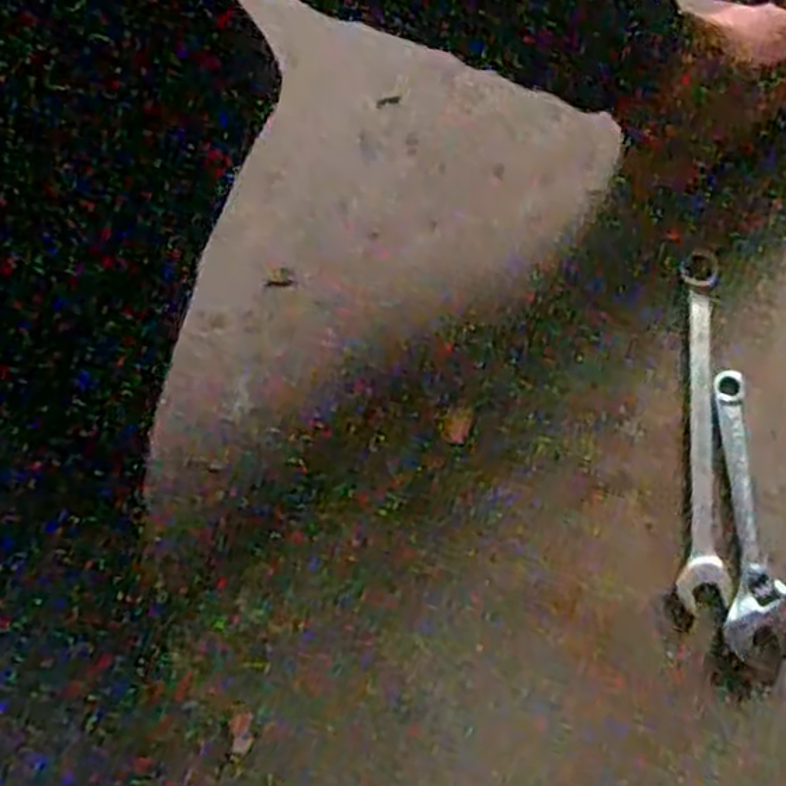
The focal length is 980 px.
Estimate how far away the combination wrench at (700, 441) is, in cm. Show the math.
Opposite edges: (698, 250), (698, 616)
Physical span across the line of sight ≈ 20.1 cm
Span in the image = 616 - 250 = 366 px
Depth = focal length · physical span / span in the image = 980 · 20.1 / 366 = 53.8 cm
